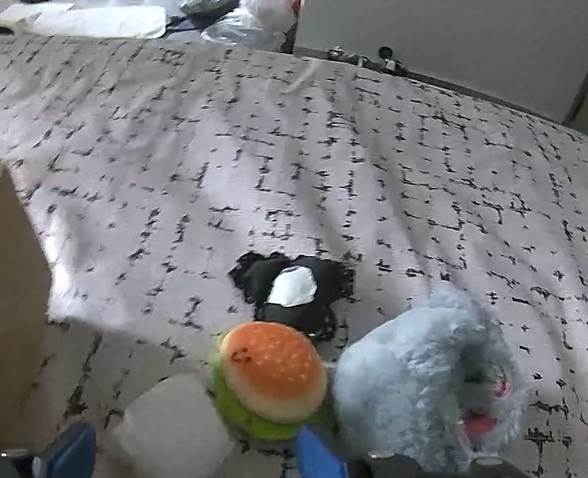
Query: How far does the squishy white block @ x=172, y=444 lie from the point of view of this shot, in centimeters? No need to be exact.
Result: I'd estimate 17 cm.
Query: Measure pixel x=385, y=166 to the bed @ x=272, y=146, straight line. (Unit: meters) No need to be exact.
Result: Approximately 0.09 m.
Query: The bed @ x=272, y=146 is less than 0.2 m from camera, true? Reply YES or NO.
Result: NO
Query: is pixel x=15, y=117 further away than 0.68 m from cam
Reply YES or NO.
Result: NO
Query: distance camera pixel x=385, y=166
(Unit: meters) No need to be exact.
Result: I'd estimate 0.38 m.
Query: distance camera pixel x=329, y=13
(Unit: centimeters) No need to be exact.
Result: Maybe 129 cm.
